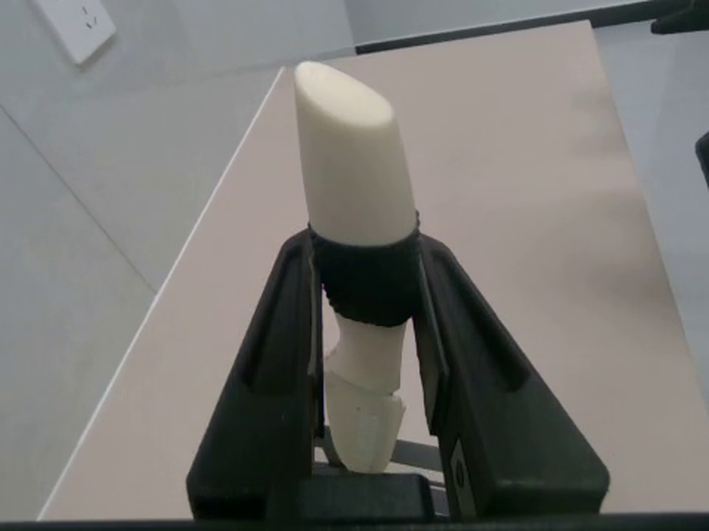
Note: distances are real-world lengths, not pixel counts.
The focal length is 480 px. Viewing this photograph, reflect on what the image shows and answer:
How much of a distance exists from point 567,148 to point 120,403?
2.136ft

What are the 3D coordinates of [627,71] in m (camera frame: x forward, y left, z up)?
(2.185, -1.211, 0.864)

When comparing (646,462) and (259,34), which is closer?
(646,462)

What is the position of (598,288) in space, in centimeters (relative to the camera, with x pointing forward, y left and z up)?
(49.9, -24.9, -2.3)

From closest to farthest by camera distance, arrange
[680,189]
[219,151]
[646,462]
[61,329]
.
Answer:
[646,462]
[61,329]
[219,151]
[680,189]

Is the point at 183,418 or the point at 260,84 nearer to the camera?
the point at 183,418

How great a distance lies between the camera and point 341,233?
93 mm

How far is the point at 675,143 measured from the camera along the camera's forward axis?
6.206 ft

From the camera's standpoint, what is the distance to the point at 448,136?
733mm

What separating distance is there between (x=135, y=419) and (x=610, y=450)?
18.33 inches

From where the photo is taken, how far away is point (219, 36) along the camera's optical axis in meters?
0.795

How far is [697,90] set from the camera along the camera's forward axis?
2.099m

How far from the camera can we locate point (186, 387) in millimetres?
526

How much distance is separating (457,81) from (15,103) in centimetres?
65.4

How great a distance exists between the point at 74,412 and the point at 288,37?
0.891 m

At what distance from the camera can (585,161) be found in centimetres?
63.4

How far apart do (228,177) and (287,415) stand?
2.518ft

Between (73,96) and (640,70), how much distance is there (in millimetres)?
2430

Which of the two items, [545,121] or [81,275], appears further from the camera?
[545,121]

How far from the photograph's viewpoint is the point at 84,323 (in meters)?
0.524

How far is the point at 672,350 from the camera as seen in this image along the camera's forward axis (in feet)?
1.443

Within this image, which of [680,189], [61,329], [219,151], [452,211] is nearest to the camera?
[61,329]

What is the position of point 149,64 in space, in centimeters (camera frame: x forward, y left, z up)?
(63.1, 27.6, 27.2)
